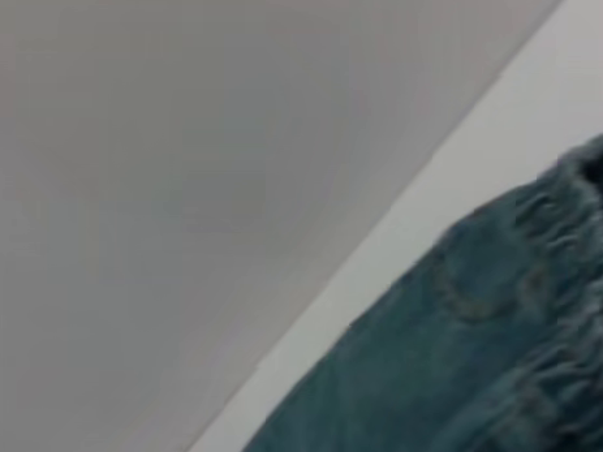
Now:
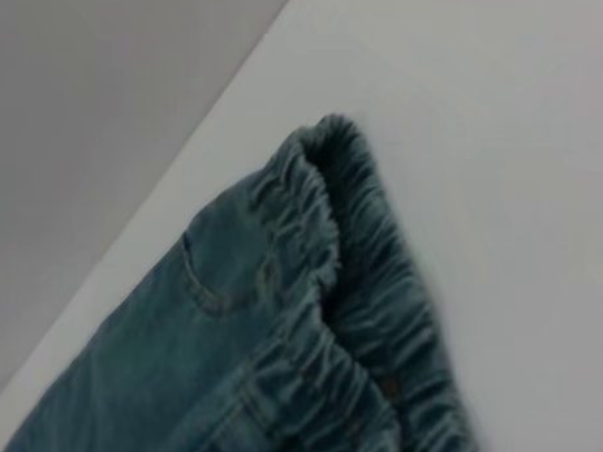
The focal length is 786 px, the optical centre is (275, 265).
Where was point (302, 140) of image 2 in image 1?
[580, 158]
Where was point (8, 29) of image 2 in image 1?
[282, 67]
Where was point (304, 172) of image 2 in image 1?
[580, 189]
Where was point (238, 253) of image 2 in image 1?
[498, 265]
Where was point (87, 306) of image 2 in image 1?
[327, 315]
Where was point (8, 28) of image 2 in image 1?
[282, 66]
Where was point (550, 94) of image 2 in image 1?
out of view
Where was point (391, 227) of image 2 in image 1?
out of view
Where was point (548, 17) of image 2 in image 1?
out of view
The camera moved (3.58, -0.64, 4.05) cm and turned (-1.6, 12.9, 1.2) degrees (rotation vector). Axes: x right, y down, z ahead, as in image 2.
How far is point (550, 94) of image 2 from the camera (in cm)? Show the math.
Same point in image 1: out of view, so can't triangulate
Depth: about 24.8 cm
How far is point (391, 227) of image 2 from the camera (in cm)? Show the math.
Same point in image 1: out of view, so can't triangulate
Depth: about 28.4 cm
